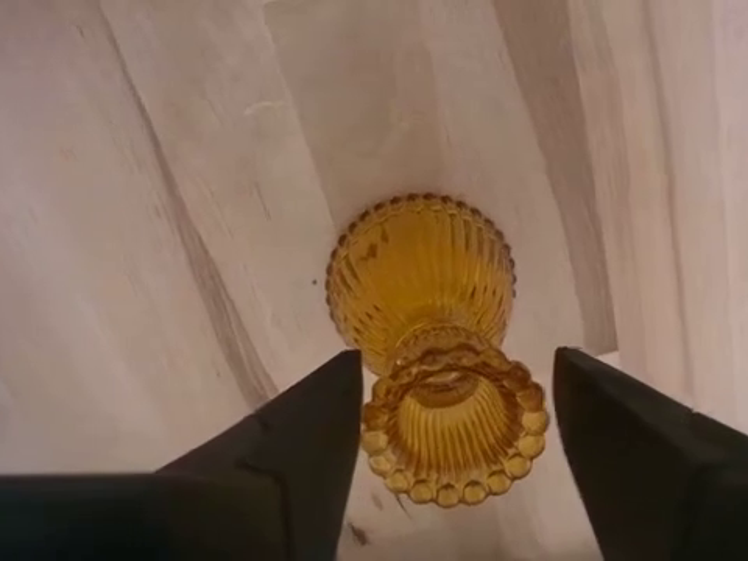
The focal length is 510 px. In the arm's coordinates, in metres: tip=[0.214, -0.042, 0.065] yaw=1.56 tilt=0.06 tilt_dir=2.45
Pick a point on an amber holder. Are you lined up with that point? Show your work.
Amber holder: pixel (421, 279)
Spot straight below the gripper: (462, 369)
Offset right in the image ≈ -0.006 m
Offset up in the image ≈ 0.006 m
Image right, in the arm's axes = (cos(yaw), sin(yaw)) = (cos(1.56), sin(1.56)) = (0.011, 1.000)
Image up, in the arm's axes = (-sin(yaw), cos(yaw)) = (-1.000, 0.011)
Move = offset right × image right + offset up × image up = -0.006 × (0.011, 1.000) + 0.006 × (-1.000, 0.011) = (-0.006, -0.006) m
Target = tip + move = (0.214, -0.042) + (-0.006, -0.006) = (0.208, -0.048) m
Distance to move = √((-0.006)² + (-0.006)²) = 0.008 m
Lined up (within 0.02 m)? 0.008 < 0.02, so yes
